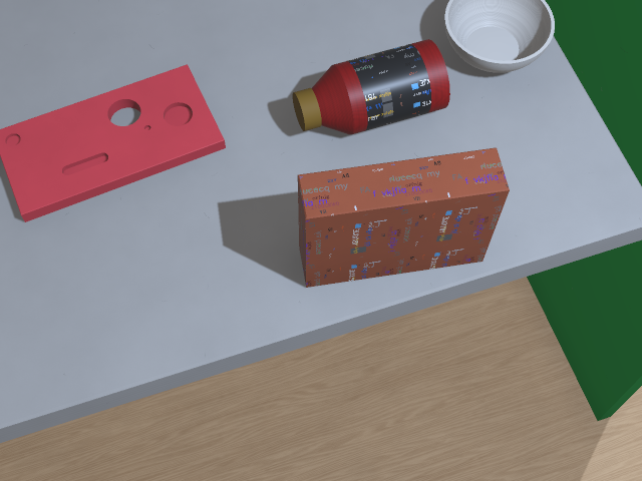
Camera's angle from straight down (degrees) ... 28
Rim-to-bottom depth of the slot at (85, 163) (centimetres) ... 0.4
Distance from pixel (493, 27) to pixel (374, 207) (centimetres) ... 27.2
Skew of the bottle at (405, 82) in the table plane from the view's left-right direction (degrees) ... 19
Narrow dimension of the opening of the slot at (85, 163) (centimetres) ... 0.9
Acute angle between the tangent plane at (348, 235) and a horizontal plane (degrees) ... 90
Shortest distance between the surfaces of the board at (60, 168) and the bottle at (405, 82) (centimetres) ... 5.8
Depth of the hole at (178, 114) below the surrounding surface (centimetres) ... 0.5
